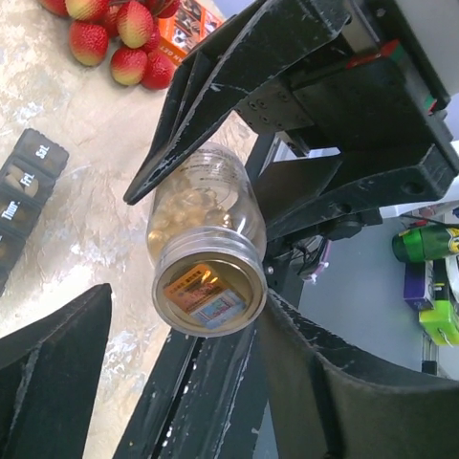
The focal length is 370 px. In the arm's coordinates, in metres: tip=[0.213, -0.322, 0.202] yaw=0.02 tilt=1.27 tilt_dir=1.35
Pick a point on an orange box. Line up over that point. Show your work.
Orange box: at (193, 23)
Where the gripper would land: (182, 294)
Offset right in the image ~ 0.125 m
Offset up in the image ~ 0.383 m
Image right, in the arm's axes = (cos(yaw), sin(yaw)) = (cos(0.02), sin(0.02)) = (1.000, 0.020)
Image up, in the arm's axes = (-sin(yaw), cos(yaw)) = (-0.020, 1.000)
Move = offset right * image right + offset up * image up = 0.125 * (1.000, 0.020) + 0.383 * (-0.020, 1.000) = (0.117, 0.386) m
Target = tip + move = (0.213, -0.322) + (0.117, 0.386) = (0.330, 0.064) m
Distance to move = sqrt(0.117**2 + 0.386**2) = 0.403 m
Already lined up (within 0.02 m)? 0.403 >= 0.02, so no
